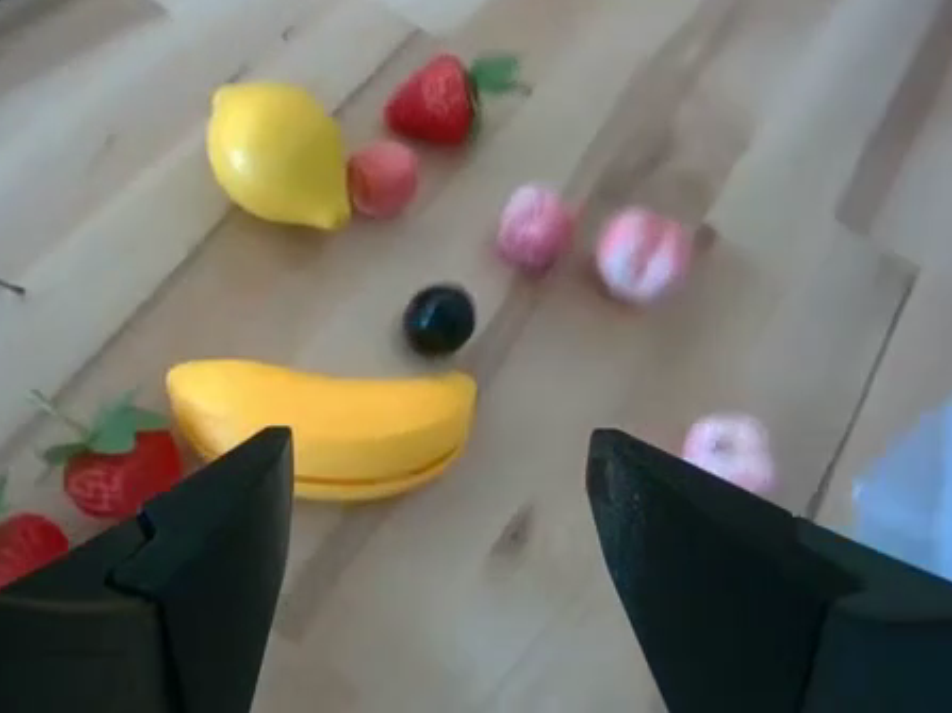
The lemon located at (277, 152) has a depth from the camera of 9 in.
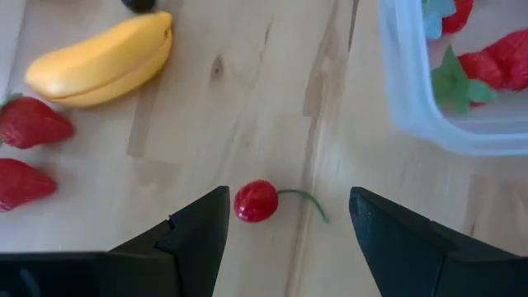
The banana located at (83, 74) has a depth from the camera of 6 in.
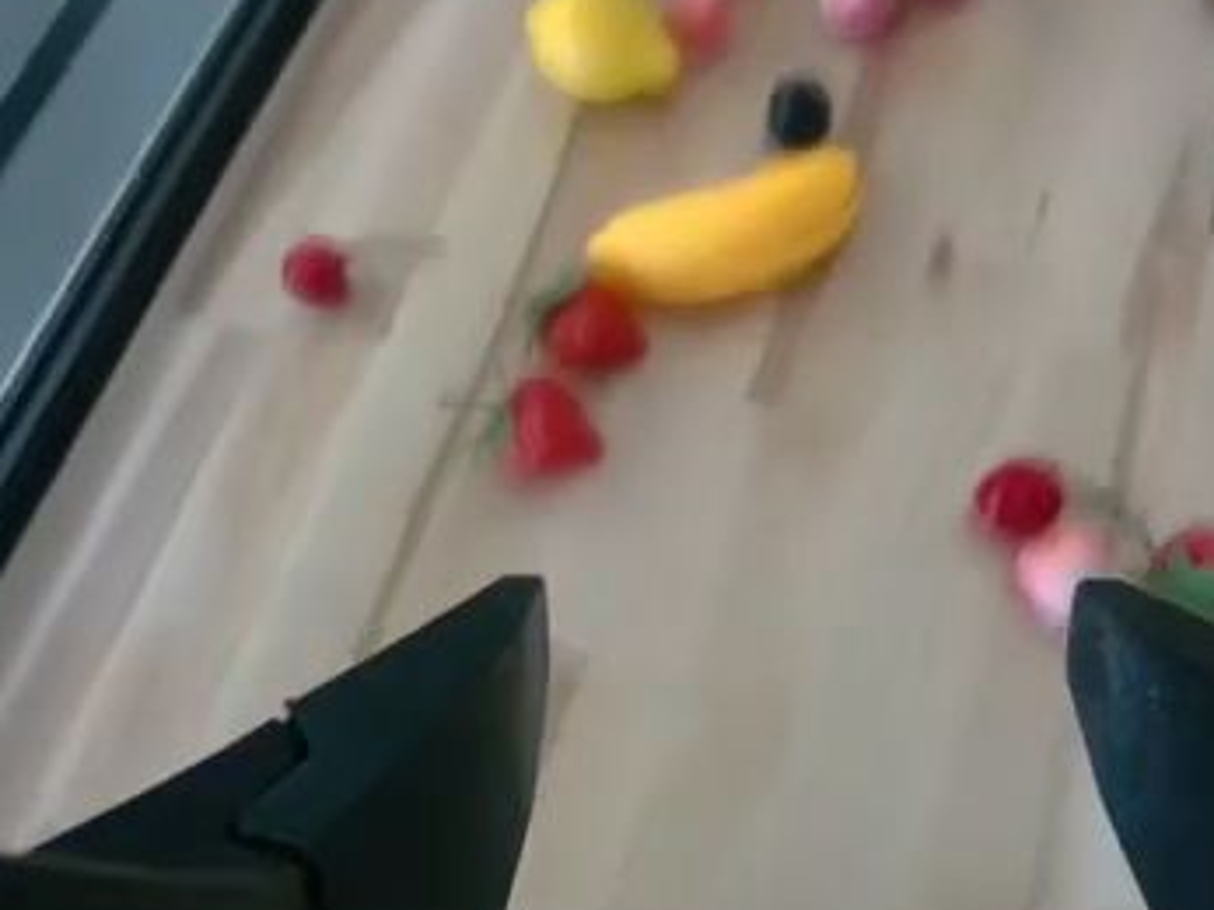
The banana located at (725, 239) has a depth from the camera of 14 in.
